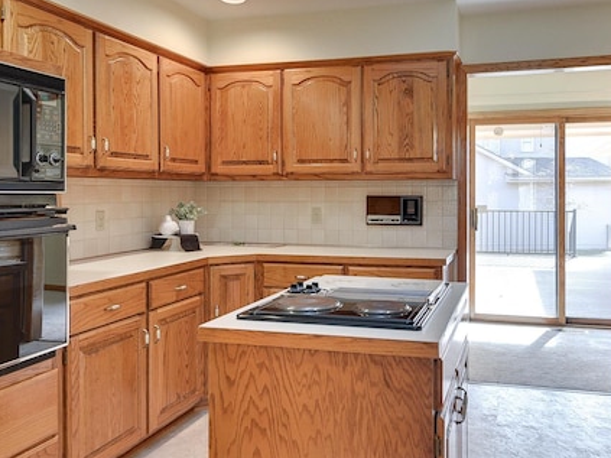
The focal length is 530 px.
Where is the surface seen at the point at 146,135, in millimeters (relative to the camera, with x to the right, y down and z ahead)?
(-898, -541, 3163)

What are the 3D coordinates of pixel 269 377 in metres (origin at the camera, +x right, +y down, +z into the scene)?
(-0.09, 0.38, 1.40)

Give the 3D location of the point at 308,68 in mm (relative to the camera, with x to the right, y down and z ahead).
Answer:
(24, -1061, 3508)

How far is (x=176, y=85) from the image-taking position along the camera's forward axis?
343 centimetres

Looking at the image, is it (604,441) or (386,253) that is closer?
(604,441)

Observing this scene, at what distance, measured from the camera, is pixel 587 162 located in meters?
4.90

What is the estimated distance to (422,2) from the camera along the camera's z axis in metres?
3.20

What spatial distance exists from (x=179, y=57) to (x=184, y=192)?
39.4 inches

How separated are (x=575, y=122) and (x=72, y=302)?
14.7 ft

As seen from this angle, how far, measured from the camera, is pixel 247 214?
158 inches

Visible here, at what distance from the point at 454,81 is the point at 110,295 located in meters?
2.29

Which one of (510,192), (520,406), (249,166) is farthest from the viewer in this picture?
(510,192)

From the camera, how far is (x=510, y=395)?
3262 millimetres

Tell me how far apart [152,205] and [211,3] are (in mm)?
1363

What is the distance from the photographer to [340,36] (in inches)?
135

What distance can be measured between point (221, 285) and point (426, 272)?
47.3 inches

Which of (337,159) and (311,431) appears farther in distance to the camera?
(337,159)

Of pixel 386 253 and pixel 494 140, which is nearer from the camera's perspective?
pixel 386 253

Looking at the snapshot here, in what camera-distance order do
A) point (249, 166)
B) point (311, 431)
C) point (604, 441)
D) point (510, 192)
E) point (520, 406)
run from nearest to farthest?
1. point (311, 431)
2. point (604, 441)
3. point (520, 406)
4. point (249, 166)
5. point (510, 192)

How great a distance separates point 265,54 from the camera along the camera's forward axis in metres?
3.62

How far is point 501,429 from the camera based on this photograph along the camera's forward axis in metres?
2.79

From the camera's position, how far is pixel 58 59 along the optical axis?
8.47 feet

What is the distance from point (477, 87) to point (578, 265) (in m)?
2.03
